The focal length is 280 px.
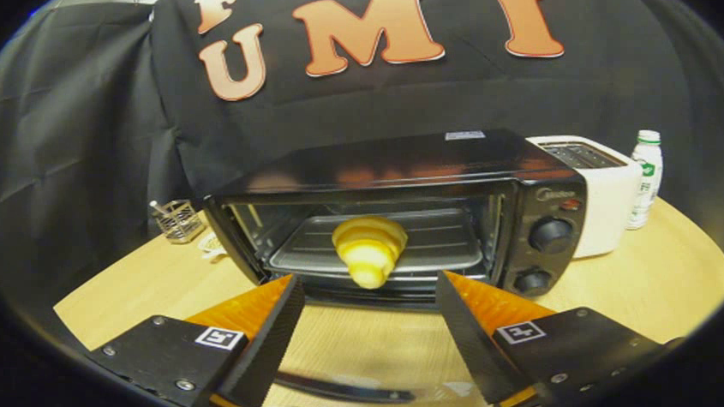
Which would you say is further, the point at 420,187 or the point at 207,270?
the point at 207,270

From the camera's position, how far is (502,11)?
52.8 cm

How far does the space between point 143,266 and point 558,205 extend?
2.485 feet

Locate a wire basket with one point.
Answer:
(180, 219)

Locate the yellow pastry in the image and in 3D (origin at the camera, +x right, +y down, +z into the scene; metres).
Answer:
[368,250], at (0.006, 0.050, 0.253)

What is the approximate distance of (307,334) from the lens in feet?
0.913

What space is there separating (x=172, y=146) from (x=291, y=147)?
0.676 metres

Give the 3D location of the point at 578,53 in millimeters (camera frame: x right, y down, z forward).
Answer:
(642, -487, 514)

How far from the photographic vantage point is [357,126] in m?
0.861

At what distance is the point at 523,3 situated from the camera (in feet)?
1.606

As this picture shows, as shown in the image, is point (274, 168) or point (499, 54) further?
point (499, 54)

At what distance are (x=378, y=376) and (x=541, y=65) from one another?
2.896ft

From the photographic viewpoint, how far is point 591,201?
224 millimetres

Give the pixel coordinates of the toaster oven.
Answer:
(403, 205)

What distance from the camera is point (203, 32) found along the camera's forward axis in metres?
0.790

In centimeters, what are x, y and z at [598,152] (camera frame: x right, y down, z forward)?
(37.9, -8.4, 32.2)

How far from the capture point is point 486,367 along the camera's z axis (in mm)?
74

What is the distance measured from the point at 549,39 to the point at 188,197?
65.62 inches

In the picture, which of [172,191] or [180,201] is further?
[172,191]

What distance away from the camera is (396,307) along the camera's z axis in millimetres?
268

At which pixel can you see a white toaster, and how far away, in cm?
(604, 196), 21.5 cm
